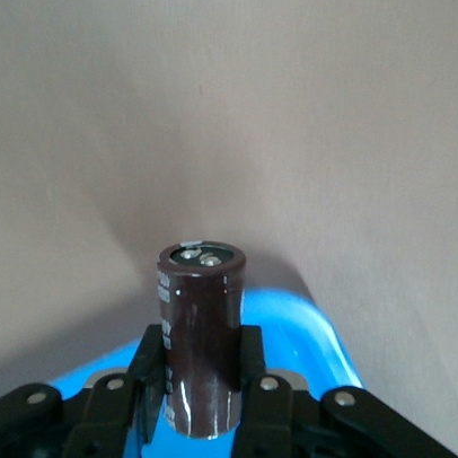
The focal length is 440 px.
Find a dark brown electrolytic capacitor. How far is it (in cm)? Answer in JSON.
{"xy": [200, 274], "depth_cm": 13.4}
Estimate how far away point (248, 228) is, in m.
0.215
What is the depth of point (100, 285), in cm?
22.0
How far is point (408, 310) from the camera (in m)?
0.222
